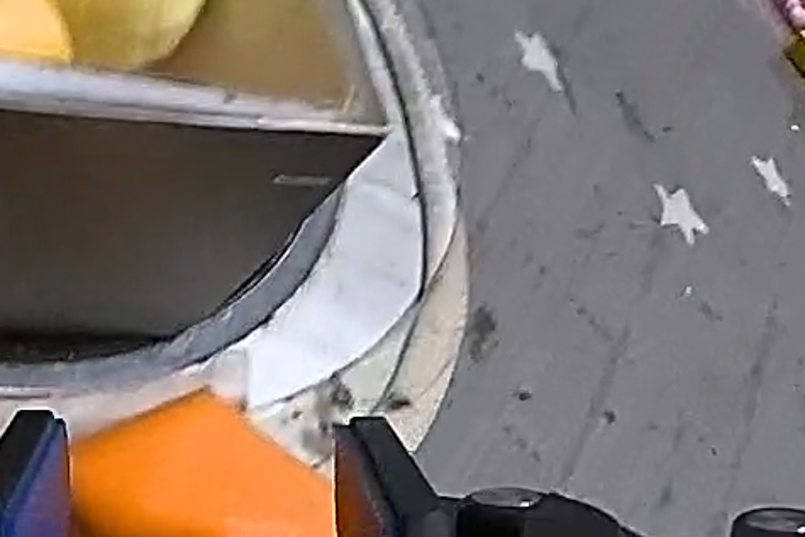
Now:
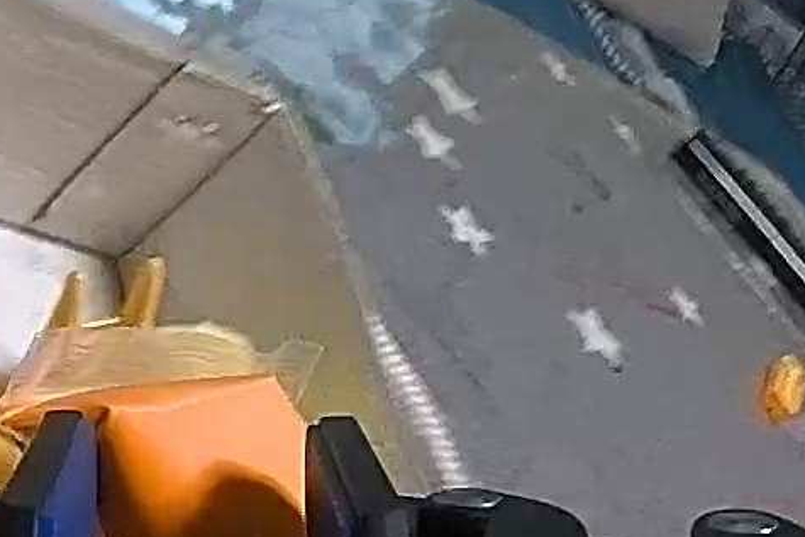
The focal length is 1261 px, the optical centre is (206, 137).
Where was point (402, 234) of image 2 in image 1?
out of view
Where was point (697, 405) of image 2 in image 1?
out of view
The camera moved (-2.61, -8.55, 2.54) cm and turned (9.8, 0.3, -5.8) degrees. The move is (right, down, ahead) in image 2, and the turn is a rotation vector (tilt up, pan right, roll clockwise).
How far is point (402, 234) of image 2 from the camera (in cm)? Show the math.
Match in image 1: out of view, so can't triangulate
Estimated depth ≈ 43.6 cm
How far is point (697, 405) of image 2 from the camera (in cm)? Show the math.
Match in image 1: out of view, so can't triangulate
Estimated depth ≈ 49.2 cm
